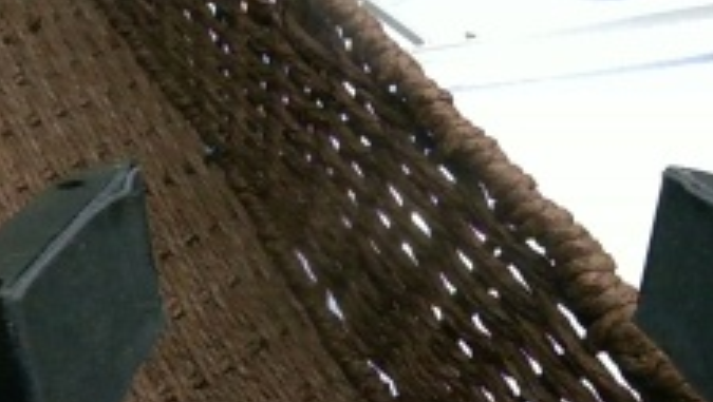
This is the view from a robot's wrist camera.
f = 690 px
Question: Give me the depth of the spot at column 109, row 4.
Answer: 316 mm

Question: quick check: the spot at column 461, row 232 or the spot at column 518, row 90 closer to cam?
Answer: The spot at column 461, row 232

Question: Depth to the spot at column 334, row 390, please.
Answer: 231 mm

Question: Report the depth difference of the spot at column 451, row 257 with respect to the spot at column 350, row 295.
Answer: -57 mm

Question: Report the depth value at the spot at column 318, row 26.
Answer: 180 mm

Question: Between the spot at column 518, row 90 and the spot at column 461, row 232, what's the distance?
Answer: 202 mm

